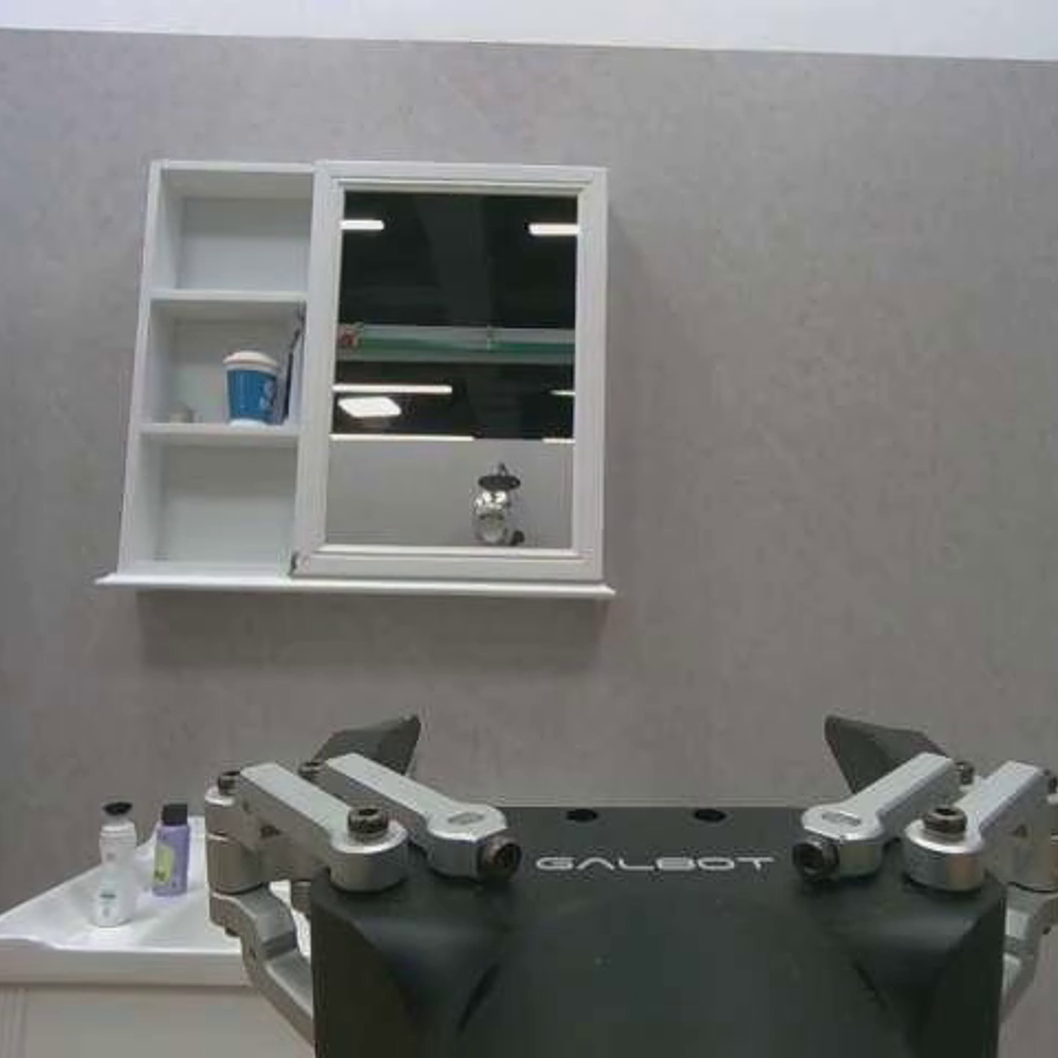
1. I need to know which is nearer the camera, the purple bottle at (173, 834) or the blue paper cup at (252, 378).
The purple bottle.
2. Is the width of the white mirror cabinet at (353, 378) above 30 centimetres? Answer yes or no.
Yes.
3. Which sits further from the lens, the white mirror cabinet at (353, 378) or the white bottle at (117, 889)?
The white mirror cabinet.
